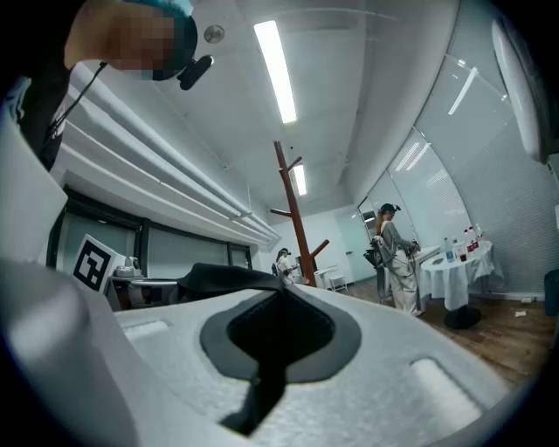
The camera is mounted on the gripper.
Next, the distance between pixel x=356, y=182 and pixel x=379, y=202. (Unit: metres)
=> about 1.19 meters
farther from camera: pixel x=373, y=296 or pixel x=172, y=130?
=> pixel x=373, y=296
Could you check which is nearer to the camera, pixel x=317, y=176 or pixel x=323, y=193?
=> pixel x=317, y=176
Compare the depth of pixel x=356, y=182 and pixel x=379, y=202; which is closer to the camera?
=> pixel x=379, y=202
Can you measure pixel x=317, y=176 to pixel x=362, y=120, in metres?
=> about 2.04 meters
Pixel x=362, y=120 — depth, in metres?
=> about 2.38 meters
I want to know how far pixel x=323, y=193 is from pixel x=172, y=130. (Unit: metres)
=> about 4.72 meters
